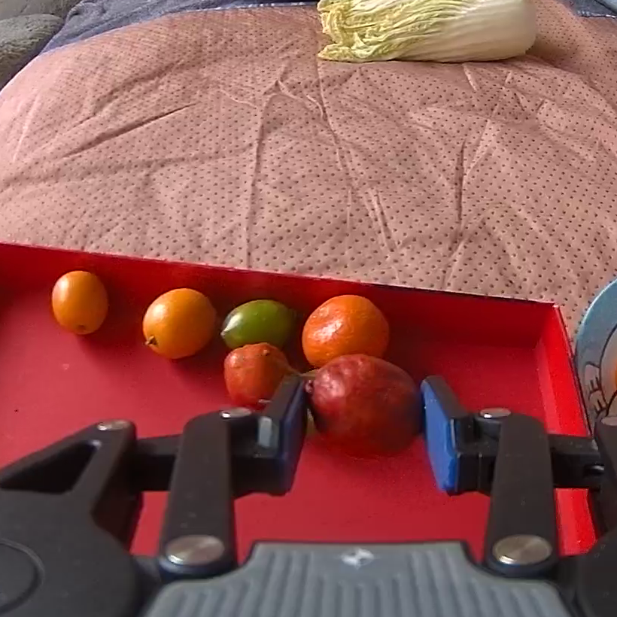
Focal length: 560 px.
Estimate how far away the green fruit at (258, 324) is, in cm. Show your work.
Real size: about 3.5 cm
Edge pixels: (222, 325), (296, 323)
Size in pixels = sqrt((296 - 222)^2 + (325 - 323)^2) = 74 px
Distance from the camera = focal length * real size / size in pixels = 560 * 3.5 / 74 = 26.5 cm
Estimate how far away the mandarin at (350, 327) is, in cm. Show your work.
Real size: about 4.0 cm
Edge pixels: (301, 336), (387, 322)
Size in pixels = sqrt((387 - 301)^2 + (336 - 322)^2) = 87 px
Distance from the camera = focal length * real size / size in pixels = 560 * 4.0 / 87 = 25.7 cm
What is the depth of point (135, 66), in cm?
46.5
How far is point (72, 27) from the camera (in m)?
0.63
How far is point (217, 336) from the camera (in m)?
0.28
